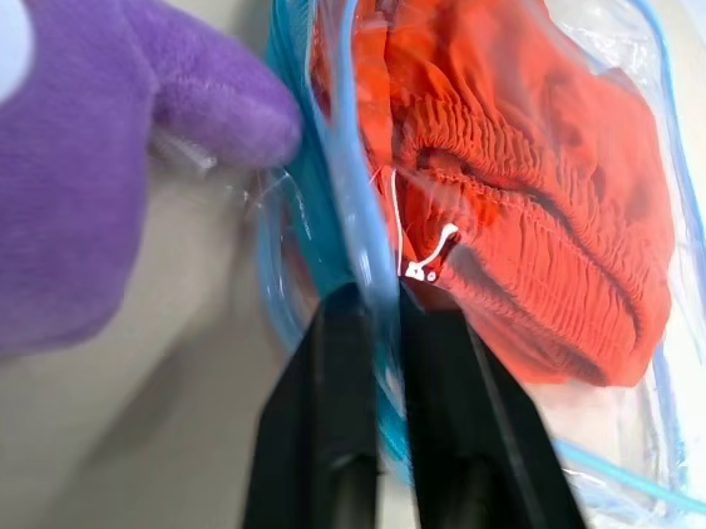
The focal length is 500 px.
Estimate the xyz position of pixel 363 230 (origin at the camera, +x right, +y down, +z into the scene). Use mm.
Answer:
(2, -6, 91)

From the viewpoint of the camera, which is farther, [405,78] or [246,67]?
[405,78]

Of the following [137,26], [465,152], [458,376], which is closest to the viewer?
[458,376]

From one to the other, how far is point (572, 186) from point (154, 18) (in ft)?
0.394

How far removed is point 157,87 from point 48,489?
0.242ft

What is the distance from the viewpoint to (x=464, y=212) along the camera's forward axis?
12.5 centimetres

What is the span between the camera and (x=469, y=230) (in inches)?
4.93

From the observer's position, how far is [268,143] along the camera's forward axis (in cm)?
10.8

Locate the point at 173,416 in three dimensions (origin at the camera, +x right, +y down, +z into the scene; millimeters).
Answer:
(-35, 30, 99)

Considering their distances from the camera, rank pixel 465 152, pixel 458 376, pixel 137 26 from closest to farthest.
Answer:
pixel 458 376
pixel 137 26
pixel 465 152

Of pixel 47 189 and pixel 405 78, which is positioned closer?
pixel 47 189

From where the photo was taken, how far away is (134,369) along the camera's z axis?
0.323ft

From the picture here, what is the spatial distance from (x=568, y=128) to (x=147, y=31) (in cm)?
12.9

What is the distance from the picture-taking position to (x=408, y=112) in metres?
0.130

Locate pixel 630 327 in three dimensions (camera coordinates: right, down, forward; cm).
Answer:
(8.6, 2.0, 15.2)

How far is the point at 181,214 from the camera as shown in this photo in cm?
11.7

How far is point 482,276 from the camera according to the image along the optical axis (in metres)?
0.128

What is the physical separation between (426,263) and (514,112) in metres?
0.057

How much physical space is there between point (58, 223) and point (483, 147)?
10.1 centimetres

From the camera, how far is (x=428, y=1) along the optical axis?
0.146 m

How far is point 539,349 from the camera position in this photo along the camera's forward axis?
141mm

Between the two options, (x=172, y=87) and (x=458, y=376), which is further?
(x=172, y=87)
